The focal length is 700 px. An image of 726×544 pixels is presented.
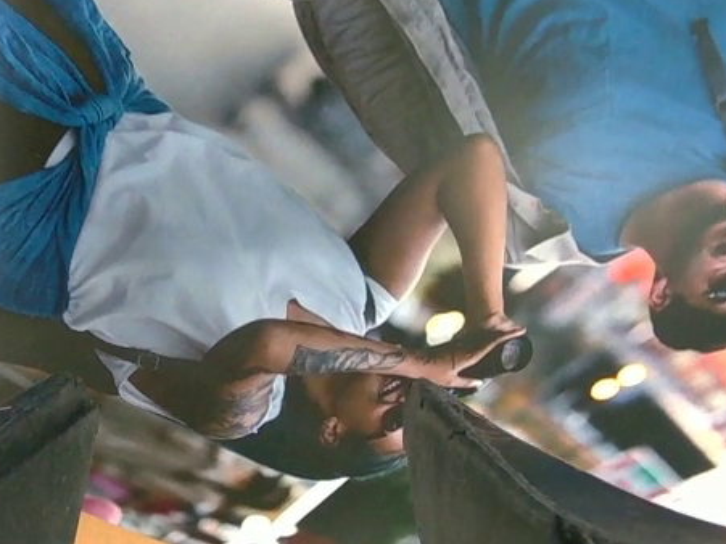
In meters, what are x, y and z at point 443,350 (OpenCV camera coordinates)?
(0.022, 0.023, 0.205)

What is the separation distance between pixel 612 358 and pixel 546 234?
0.059 metres

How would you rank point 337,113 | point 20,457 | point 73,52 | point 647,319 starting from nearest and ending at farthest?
point 20,457 < point 73,52 < point 337,113 < point 647,319

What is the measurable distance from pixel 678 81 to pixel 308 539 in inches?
6.92

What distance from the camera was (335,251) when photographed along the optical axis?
6.88 inches

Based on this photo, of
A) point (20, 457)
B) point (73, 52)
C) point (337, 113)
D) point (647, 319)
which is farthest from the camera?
point (647, 319)

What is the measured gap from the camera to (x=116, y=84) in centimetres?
13.7

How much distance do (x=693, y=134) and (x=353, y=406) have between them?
0.114 metres

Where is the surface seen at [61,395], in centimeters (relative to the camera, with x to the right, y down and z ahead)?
(-5.5, 2.3, 12.1)

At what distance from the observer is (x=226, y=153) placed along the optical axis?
0.153 meters

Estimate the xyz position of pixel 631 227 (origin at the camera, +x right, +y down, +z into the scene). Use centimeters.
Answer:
(7.1, -1.1, 19.9)

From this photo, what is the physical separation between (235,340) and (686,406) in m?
0.164

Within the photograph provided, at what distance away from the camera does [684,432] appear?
0.263m

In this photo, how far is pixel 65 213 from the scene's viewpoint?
148mm

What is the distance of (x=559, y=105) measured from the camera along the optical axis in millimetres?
171

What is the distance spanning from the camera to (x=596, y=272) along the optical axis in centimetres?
20.5

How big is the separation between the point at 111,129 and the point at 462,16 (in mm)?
77

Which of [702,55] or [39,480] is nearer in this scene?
[39,480]

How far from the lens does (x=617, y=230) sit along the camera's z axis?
0.651 ft

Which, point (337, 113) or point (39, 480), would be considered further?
point (337, 113)

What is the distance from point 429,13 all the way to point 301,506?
15.5 cm

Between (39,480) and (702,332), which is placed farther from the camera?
(702,332)

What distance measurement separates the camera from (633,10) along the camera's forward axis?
6.43 inches
